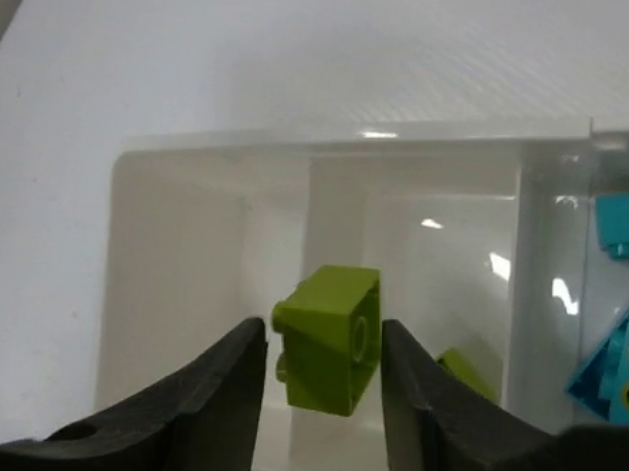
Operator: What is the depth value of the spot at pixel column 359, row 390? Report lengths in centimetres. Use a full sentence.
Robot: The distance between the lens and the spot at pixel column 359, row 390 is 14.9 cm.
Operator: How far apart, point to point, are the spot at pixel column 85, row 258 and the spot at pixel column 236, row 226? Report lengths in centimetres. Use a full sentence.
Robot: Measured point to point, the spot at pixel column 85, row 258 and the spot at pixel column 236, row 226 are 13.9 cm apart.
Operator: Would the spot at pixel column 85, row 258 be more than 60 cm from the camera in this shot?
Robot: No.
